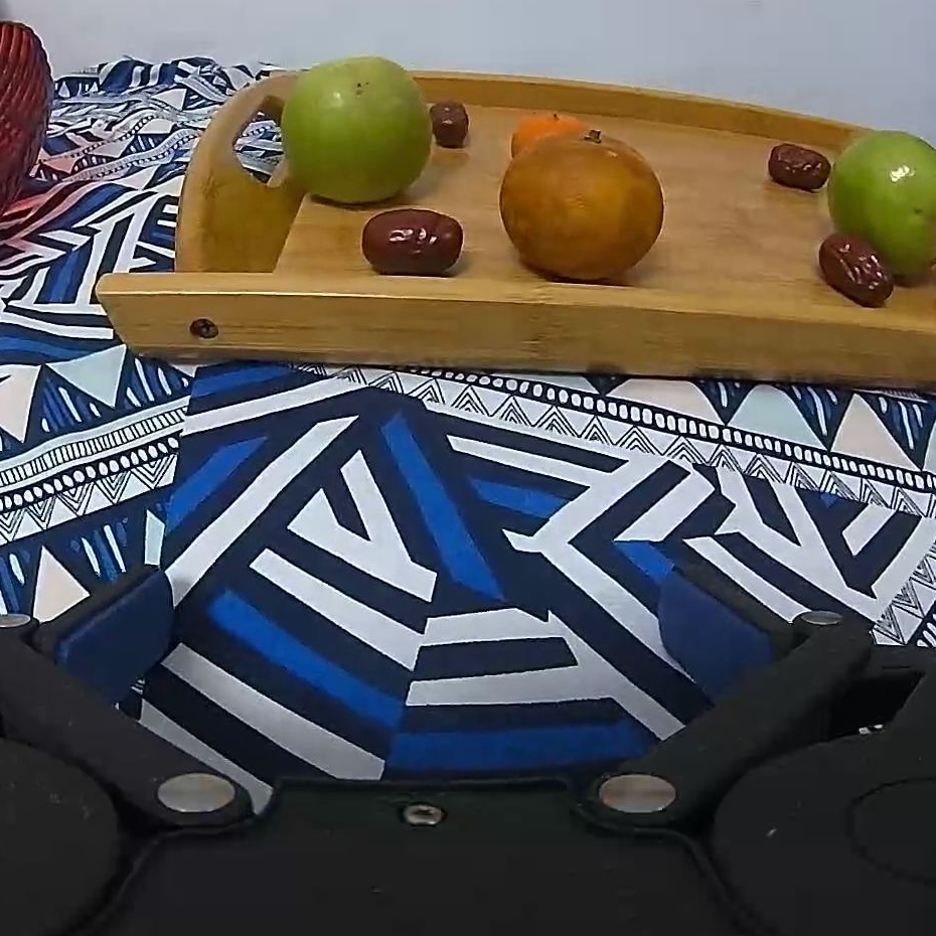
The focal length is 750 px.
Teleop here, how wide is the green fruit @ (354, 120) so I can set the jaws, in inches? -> Around 2.2 in, I'd say.
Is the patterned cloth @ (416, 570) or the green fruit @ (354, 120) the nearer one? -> It looks like the patterned cloth is nearer.
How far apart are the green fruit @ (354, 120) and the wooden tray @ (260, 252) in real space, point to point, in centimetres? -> roughly 6.0 cm
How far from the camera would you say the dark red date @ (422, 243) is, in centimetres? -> Approximately 22.8 cm.
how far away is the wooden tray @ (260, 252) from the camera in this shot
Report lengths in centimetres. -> Estimated at 24.1 cm.
